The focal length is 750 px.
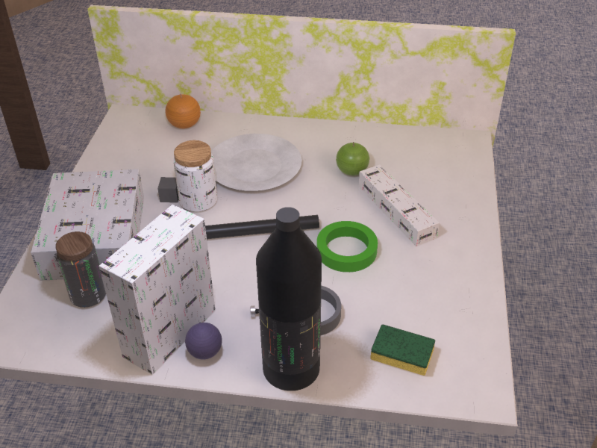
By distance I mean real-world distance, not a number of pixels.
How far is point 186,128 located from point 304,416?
81.0 cm

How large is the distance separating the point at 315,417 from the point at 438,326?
819mm

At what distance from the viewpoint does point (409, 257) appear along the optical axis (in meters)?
1.334

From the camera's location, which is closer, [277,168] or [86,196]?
[86,196]

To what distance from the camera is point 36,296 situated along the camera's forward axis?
50.09 inches

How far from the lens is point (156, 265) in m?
1.047

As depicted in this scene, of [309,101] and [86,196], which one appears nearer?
[86,196]

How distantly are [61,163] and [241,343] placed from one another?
1.794 metres

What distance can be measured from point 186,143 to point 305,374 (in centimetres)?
51.3

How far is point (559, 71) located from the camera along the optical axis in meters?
3.218

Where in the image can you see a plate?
[255, 162]

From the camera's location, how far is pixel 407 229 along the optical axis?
1.364 m

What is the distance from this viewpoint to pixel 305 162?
154.5 centimetres

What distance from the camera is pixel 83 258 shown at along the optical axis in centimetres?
118.3

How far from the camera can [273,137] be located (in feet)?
5.210

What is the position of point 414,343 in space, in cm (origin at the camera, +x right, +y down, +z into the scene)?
(17.9, 18.4, 115.7)

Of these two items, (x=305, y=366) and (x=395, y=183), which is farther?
(x=395, y=183)

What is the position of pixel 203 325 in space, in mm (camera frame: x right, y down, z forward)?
(-145, 155, 1147)
